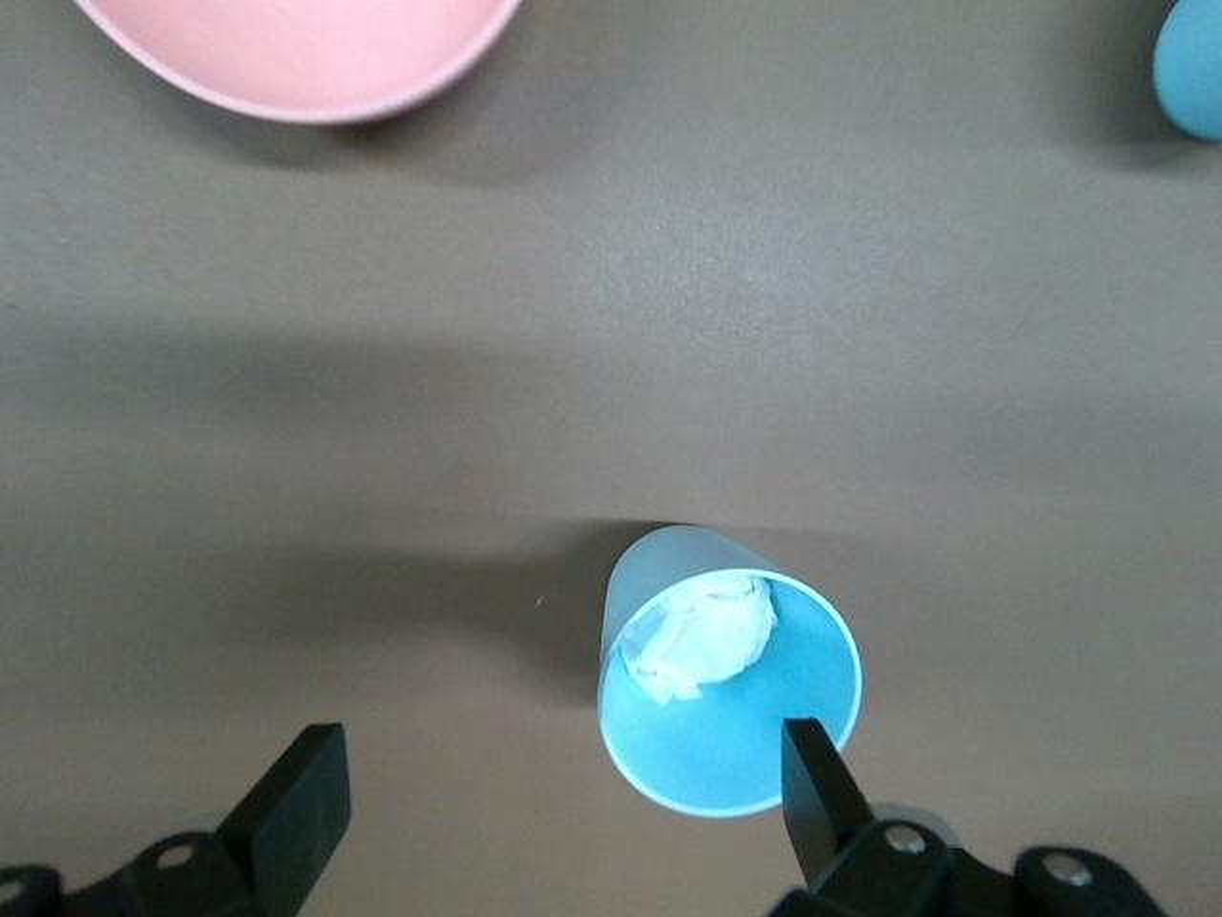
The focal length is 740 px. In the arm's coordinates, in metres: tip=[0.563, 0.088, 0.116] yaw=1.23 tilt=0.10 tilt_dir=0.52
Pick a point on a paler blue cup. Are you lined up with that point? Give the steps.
Paler blue cup: pixel (701, 755)
Going straight down, the gripper lands at: (559, 564)
Error right in the image ~ 0.045 m
Error up in the image ~ -0.049 m
Image right, in the arm's axes = (cos(yaw), sin(yaw)) = (cos(1.23), sin(1.23)) = (0.334, 0.942)
Image up, in the arm's axes = (-sin(yaw), cos(yaw)) = (-0.942, 0.334)
Move = error right * image right + error up * image up = 0.045 * (0.334, 0.942) + (-0.049) * (-0.942, 0.334) = (0.061, 0.026) m
New position = tip + move = (0.563, 0.088) + (0.061, 0.026) = (0.624, 0.114) m
Length of the move = sqrt(0.061**2 + 0.026**2) = 0.066 m
Lined up (within 0.02 m)? 0.066 >= 0.02, so no
